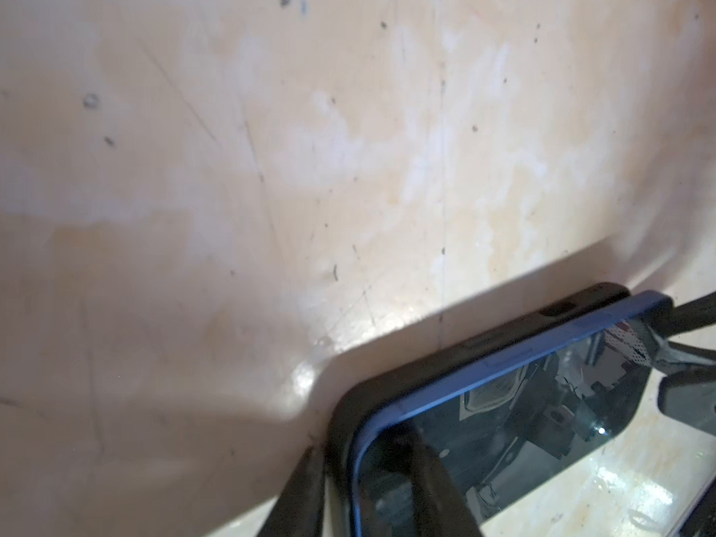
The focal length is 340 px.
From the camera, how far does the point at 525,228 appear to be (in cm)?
11.8

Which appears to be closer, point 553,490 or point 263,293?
point 263,293

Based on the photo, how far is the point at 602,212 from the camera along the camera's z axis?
13.8cm

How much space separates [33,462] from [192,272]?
4.5 centimetres

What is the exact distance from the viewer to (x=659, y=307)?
0.139 m

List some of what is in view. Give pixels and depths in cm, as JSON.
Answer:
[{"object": "black phone case", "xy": [344, 428], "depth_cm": 9.2}]

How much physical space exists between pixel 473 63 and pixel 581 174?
6.5cm

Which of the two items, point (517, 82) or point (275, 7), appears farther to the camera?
point (517, 82)

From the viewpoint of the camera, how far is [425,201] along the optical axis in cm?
9.5

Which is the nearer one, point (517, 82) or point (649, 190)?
point (517, 82)

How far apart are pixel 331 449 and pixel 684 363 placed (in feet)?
0.537

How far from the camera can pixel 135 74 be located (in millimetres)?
61

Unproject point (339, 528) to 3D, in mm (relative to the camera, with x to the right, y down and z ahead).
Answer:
(-5, 72, 100)

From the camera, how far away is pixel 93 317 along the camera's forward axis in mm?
66

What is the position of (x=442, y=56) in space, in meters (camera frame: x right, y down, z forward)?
(0.022, -0.051, 0.088)

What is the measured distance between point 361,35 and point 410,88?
17 mm

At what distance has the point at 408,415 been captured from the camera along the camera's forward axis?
0.091 m

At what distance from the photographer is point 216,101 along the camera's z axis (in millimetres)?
67
